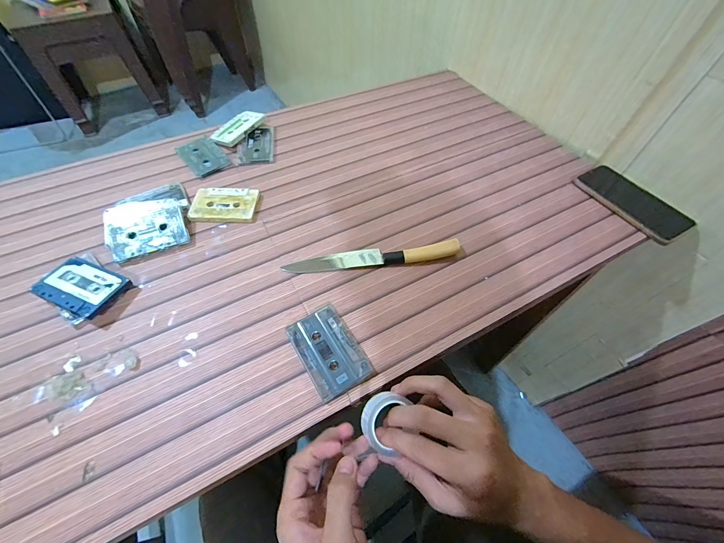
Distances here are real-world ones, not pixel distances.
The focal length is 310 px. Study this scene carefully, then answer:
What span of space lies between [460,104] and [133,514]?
2.698ft

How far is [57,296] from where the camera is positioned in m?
0.382

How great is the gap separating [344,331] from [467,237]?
0.792ft

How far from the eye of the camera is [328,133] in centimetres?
62.8

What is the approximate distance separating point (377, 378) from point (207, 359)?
0.199 meters

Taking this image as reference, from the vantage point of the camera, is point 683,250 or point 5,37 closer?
point 683,250

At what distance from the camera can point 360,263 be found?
435 mm

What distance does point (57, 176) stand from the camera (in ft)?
1.854

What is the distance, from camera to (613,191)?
1.783 ft

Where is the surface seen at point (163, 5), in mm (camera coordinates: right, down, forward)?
(-1058, -1423, 1662)

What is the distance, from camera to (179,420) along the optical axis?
1.074ft

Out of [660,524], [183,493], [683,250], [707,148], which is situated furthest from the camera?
[660,524]

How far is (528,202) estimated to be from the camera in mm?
511

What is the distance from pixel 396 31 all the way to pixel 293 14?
0.869 metres

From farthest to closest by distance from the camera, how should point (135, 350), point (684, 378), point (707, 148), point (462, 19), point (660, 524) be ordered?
point (660, 524)
point (462, 19)
point (684, 378)
point (707, 148)
point (135, 350)

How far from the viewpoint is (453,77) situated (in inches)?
29.88

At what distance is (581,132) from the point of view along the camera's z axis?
0.581m

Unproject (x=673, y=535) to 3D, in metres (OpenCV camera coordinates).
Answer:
(0.767, 0.651, 0.768)

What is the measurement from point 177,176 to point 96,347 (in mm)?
311

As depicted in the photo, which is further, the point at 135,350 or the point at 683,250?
the point at 683,250

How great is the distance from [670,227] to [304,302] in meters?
0.584

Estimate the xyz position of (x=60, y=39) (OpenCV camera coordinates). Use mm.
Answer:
(-1624, -1249, 1680)

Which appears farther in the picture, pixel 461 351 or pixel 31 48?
pixel 31 48
